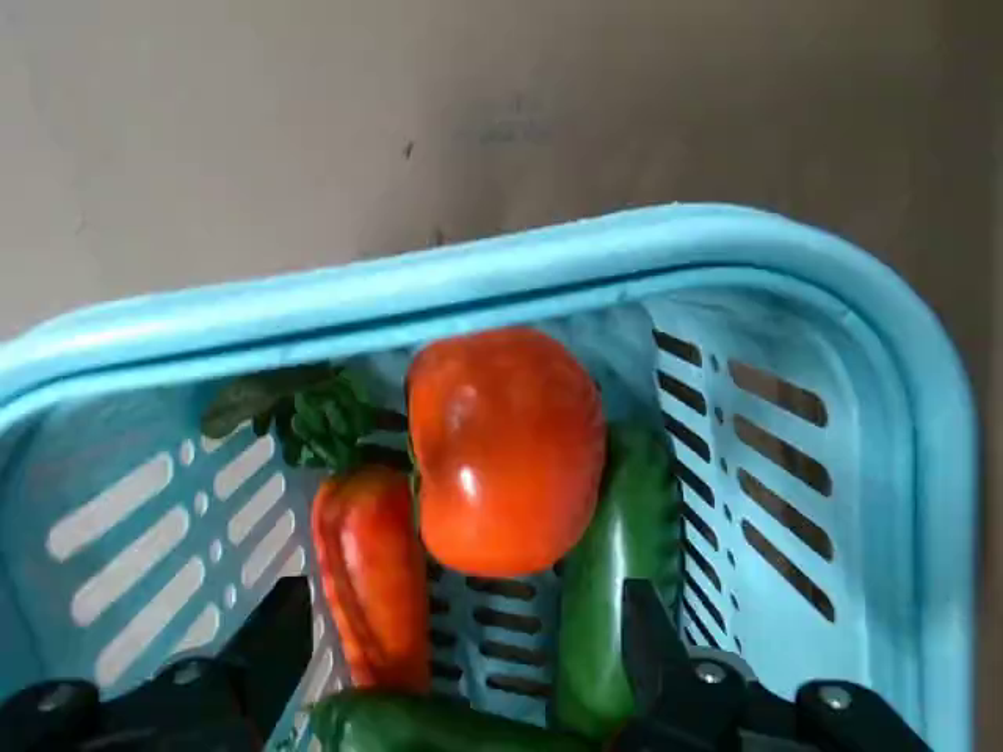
1. Please estimate the real-world length of the red pepper at [372, 571], taking its longest visible dimension. No need to be exact.
4 inches
2. For the basket at [469, 278] and the tomato at [505, 455], which is farther from the camera?
the tomato
3. Quick one: is the red pepper at [372, 571] under 2.9 inches wide?
yes
